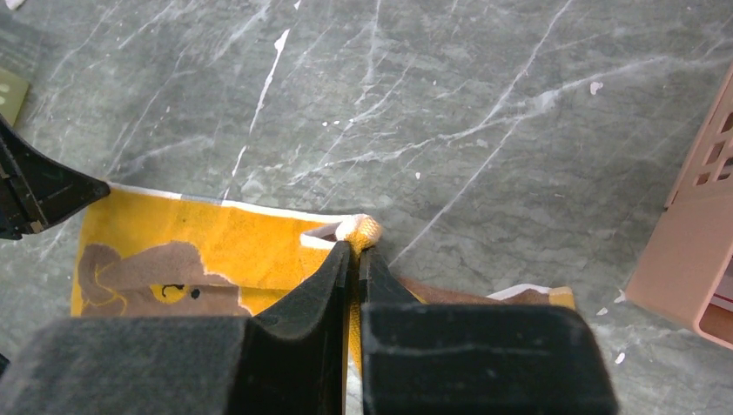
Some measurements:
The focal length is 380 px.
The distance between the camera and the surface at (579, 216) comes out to 0.262m.
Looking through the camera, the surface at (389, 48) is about 0.313m away.
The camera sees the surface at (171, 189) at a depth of 0.371m.
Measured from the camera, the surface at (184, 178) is 0.367m away.
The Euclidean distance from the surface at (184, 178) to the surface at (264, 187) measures 0.089m.
